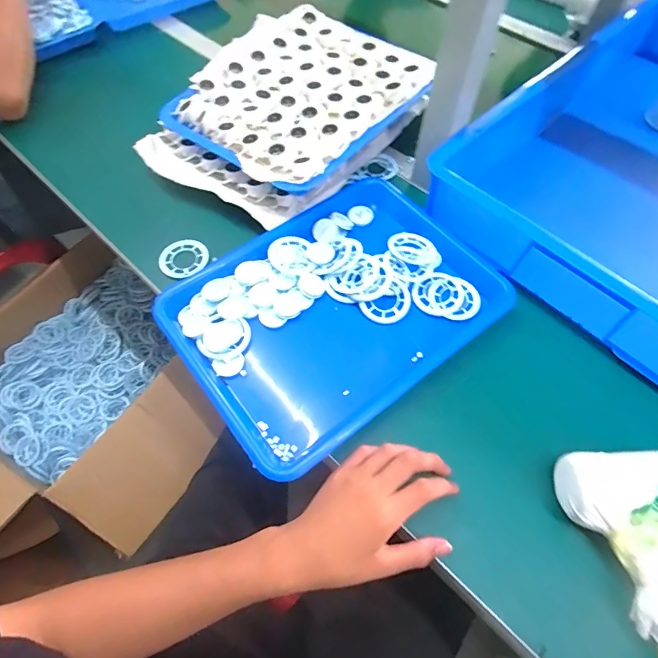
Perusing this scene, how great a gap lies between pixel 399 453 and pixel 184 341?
24.8cm

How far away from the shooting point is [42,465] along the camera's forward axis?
83.2cm

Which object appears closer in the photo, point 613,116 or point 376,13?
point 613,116

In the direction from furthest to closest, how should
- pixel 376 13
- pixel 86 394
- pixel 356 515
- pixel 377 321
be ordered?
pixel 376 13 → pixel 86 394 → pixel 377 321 → pixel 356 515

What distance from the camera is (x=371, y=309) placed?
0.483 meters

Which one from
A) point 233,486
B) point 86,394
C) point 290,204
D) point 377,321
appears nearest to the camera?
point 377,321

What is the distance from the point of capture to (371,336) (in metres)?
0.477

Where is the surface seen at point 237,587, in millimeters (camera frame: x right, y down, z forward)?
(-74, 211, 352)

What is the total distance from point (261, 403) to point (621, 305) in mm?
373

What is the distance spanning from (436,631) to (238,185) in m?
0.572

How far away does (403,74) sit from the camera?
1.947 feet

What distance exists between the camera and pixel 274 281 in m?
0.497

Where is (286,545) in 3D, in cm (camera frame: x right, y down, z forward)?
(-3.6, 18.2, 36.1)

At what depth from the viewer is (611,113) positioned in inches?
25.61

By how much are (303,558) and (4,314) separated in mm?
849

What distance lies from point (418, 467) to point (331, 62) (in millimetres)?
560

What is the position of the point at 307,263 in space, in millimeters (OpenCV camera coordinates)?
(-25, -77, 510)

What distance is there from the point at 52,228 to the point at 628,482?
3.655ft

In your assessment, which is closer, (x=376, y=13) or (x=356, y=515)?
(x=356, y=515)

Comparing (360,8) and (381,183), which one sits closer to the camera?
(381,183)

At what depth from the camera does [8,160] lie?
0.770 meters

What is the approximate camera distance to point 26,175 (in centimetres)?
82.2

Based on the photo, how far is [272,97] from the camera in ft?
1.856
